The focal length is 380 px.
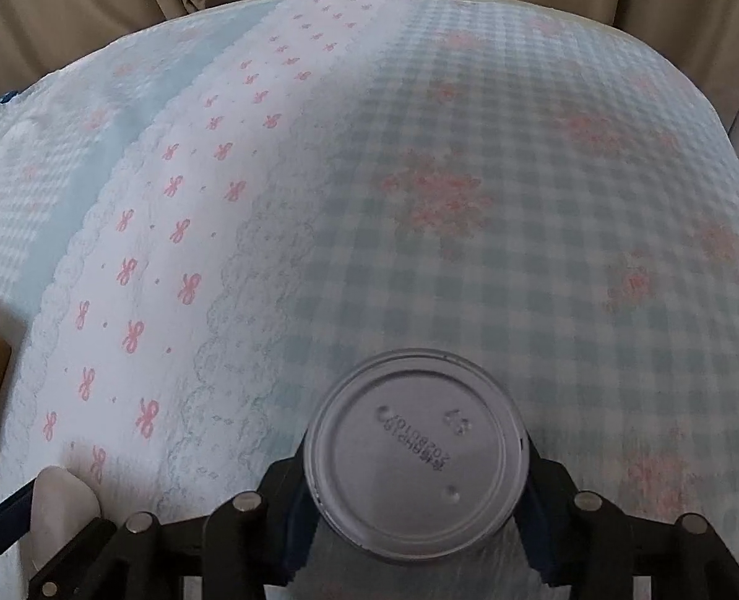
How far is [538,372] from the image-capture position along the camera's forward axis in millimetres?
120

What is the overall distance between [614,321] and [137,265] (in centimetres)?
21.8

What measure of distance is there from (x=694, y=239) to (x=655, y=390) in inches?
3.84

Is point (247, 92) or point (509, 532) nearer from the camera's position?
point (509, 532)

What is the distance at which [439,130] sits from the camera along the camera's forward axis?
190mm

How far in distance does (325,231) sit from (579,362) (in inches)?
4.50

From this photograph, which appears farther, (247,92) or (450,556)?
(247,92)

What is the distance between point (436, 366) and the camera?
0.087 meters

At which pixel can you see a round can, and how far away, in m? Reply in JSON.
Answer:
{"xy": [416, 454], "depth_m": 0.080}

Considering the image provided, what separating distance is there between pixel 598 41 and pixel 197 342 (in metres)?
0.436

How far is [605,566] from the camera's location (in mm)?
46

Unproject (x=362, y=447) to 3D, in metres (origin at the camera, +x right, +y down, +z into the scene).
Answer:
(-0.002, 0.033, 0.082)

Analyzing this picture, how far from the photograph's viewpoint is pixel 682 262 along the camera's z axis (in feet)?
0.448

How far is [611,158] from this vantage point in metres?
0.175

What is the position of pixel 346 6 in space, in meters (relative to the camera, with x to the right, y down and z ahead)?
(-0.036, -0.319, 0.322)

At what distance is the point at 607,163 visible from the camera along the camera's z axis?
17.2cm

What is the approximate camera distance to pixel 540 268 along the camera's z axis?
0.141m

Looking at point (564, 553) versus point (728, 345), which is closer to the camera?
point (564, 553)
